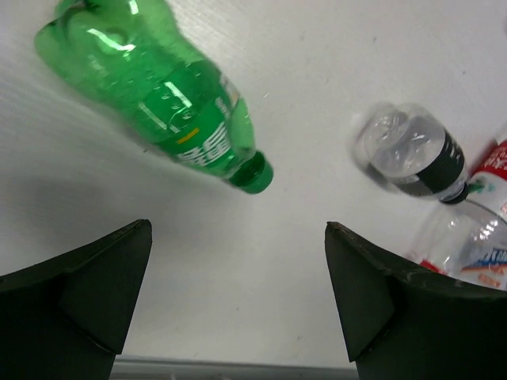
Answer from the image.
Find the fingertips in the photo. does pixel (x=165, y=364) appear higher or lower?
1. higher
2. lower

2.

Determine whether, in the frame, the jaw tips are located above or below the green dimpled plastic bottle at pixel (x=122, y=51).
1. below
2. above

1.

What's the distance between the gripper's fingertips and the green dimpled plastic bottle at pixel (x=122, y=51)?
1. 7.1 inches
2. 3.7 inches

2.

